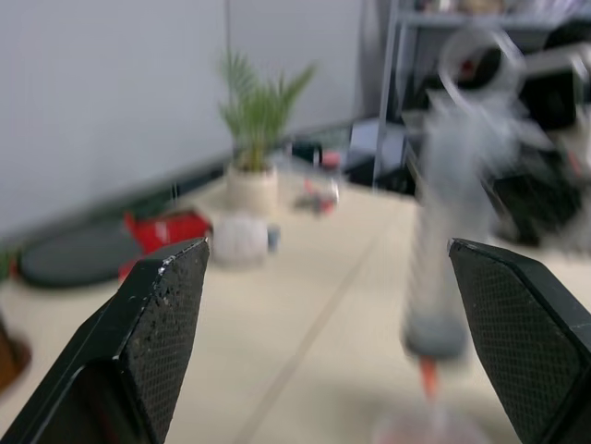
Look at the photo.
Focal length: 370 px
Relative to the camera, is the point at [563, 380] nearer than the point at [571, 119]? True or false?
true

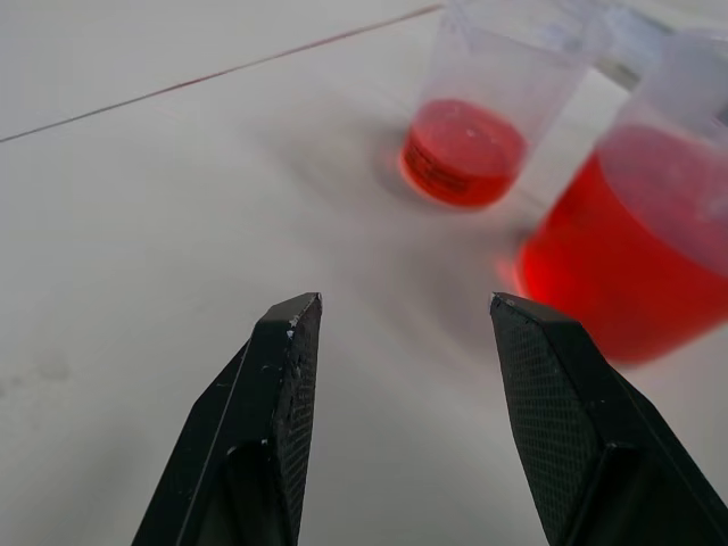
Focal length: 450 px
Relative to the camera, is the point at [295, 243] nearer than the point at [544, 412]? True or false?
false

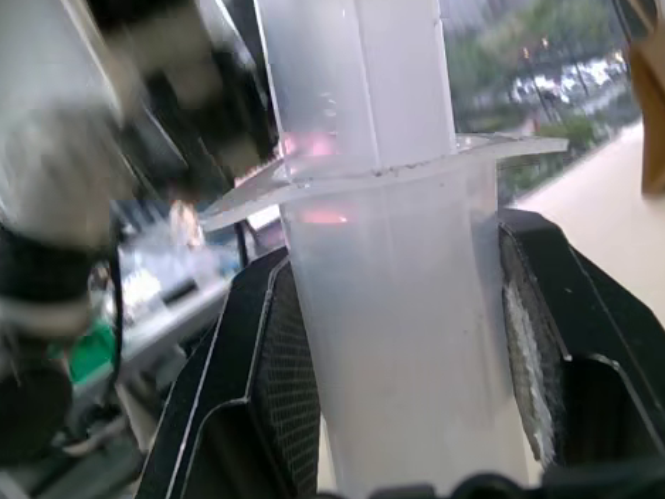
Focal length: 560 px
Relative to the camera, is the point at [80, 108] nearer than the point at [393, 367]? True or false?
false

